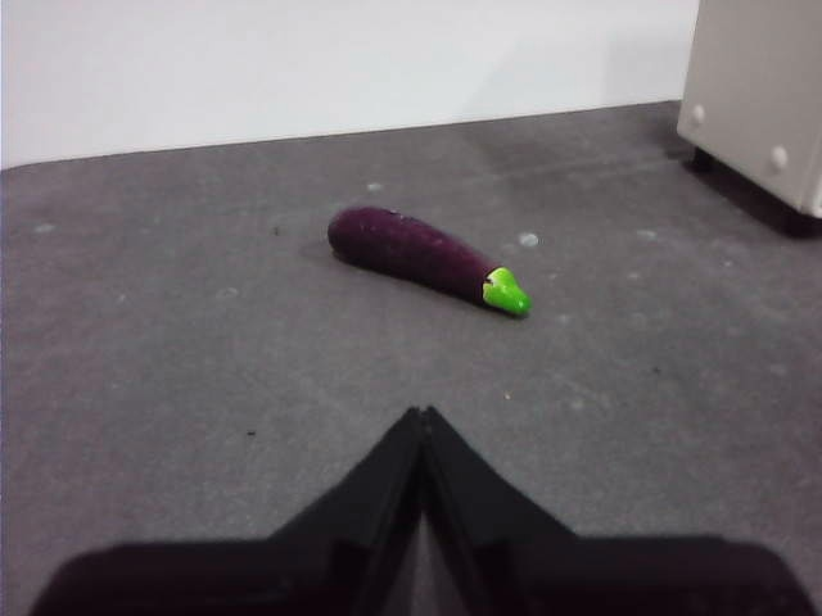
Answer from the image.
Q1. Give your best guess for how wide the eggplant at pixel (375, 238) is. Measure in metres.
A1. 0.037 metres.

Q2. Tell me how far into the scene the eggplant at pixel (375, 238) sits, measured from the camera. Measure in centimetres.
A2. 40.4 centimetres.

